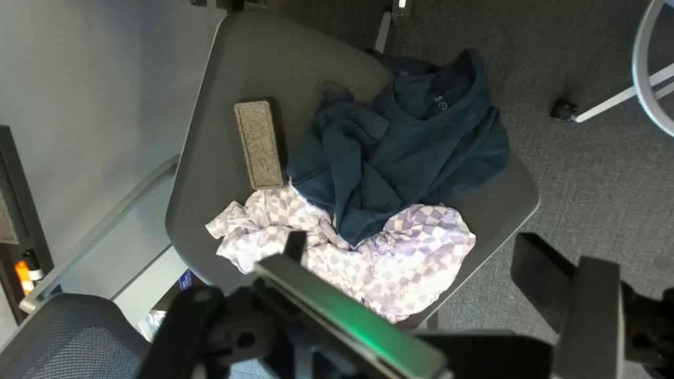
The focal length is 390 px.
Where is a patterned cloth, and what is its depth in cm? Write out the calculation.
Position in the image: (394, 271)
Edges: (213, 236), (458, 269)
Span in the image = √((458 - 213)² + (269 - 236)²) = 247 px
True span ≈ 37.2 cm
Depth = focal length · true span / span in the image = 390 · 37.2 / 247 = 58.7 cm
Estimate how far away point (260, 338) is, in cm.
11.2
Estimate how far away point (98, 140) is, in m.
0.677
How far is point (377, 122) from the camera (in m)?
0.469
